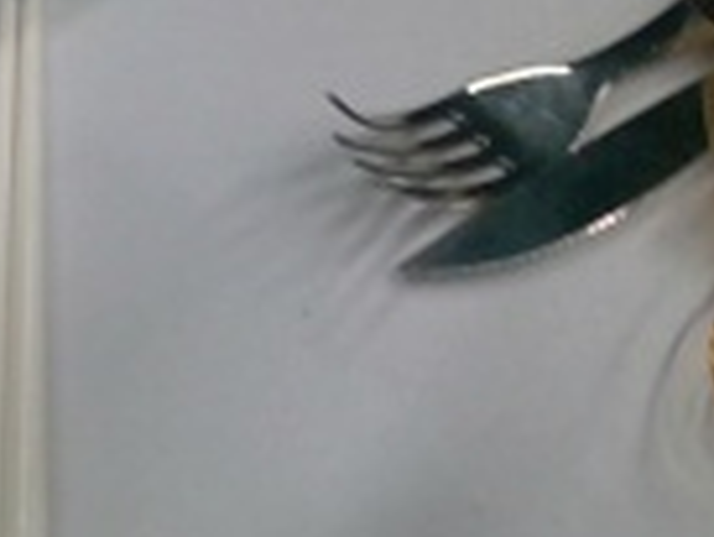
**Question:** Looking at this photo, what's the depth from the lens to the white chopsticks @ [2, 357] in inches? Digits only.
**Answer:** 6.6

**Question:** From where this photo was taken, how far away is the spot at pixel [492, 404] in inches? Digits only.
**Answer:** 7.1

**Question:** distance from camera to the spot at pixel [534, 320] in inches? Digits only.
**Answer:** 7.5

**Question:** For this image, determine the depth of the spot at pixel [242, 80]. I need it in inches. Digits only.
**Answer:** 8.3

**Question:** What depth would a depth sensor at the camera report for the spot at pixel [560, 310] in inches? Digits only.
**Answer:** 7.6

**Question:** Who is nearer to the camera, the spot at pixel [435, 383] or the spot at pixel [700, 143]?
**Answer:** spot at pixel [435, 383]

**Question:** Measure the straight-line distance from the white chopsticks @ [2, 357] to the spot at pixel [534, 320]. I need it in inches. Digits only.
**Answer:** 3.4

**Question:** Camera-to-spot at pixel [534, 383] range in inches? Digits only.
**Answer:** 7.2

